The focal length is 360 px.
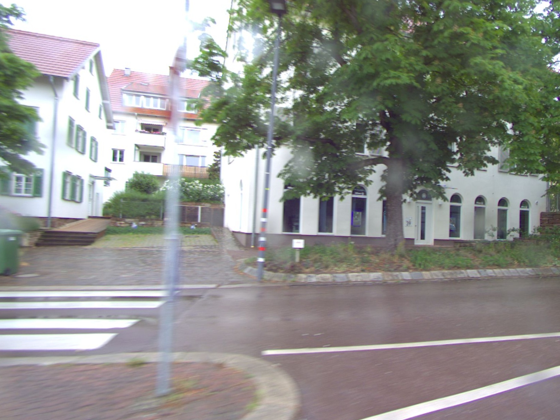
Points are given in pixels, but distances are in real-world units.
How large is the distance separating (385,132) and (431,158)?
7.08ft

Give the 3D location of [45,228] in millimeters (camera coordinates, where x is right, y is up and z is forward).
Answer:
(-10312, -803, 16736)

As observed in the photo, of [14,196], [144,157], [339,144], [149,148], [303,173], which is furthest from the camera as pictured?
[144,157]

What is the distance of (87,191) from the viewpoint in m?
23.8

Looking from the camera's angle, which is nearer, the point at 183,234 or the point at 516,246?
the point at 516,246

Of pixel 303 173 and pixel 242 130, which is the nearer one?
pixel 242 130

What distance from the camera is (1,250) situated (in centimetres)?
909

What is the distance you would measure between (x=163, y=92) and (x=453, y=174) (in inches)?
764

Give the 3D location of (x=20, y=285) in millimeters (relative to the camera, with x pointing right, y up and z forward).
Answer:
(-5405, -1516, 7977)

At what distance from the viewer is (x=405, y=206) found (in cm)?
1806

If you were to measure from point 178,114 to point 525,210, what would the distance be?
77.7 ft

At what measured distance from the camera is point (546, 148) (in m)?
14.1

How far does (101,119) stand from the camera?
25973 mm

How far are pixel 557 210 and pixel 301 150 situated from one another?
57.8 ft

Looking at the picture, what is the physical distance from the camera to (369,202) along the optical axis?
57.4 ft

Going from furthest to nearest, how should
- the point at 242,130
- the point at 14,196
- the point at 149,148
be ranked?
the point at 149,148 → the point at 14,196 → the point at 242,130

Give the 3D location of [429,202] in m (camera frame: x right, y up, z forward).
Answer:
(8.01, 0.38, 18.56)

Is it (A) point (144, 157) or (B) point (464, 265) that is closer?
(B) point (464, 265)

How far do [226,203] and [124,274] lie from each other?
12.9m

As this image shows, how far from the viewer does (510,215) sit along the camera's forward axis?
65.9 ft

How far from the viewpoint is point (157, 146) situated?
35472 mm

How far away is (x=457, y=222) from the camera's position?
1909cm

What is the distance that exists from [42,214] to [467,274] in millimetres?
18387
